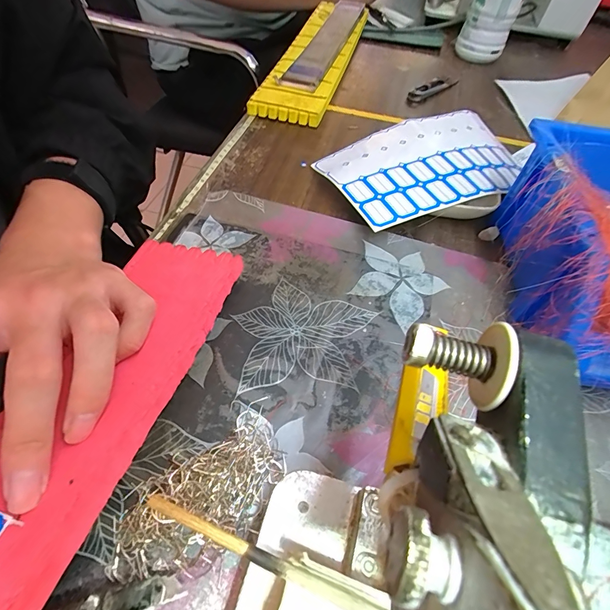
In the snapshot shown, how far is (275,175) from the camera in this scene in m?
0.334

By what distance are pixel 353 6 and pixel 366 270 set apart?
1.708 feet

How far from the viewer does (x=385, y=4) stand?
0.625m

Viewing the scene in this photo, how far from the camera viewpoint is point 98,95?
1.008 feet

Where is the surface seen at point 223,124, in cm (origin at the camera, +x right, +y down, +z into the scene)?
(-18.0, -39.7, 78.1)

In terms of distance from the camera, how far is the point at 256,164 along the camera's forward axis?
1.109 feet

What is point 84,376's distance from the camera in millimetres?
152

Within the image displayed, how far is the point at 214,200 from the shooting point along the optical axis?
294 millimetres

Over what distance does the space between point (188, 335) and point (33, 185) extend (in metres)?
0.172

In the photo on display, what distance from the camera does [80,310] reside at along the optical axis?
16.0 cm

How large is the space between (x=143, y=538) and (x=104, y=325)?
0.317 ft

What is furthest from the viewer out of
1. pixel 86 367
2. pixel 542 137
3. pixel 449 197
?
pixel 449 197

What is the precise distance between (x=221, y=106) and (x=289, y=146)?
0.491 metres

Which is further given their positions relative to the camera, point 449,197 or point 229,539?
point 449,197

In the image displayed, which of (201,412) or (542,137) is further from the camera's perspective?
(542,137)

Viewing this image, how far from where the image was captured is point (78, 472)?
152 millimetres

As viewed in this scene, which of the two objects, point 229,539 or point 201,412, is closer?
point 229,539

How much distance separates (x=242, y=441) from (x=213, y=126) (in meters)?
0.800

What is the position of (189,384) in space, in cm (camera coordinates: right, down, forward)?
(-6.6, 4.6, 20.3)

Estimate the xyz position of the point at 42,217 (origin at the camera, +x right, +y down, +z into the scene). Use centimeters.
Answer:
(-17.5, -5.8, 23.5)

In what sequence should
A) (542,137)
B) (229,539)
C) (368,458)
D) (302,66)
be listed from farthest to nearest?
(302,66), (542,137), (368,458), (229,539)

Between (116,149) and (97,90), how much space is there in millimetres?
52

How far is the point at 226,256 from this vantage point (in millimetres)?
242
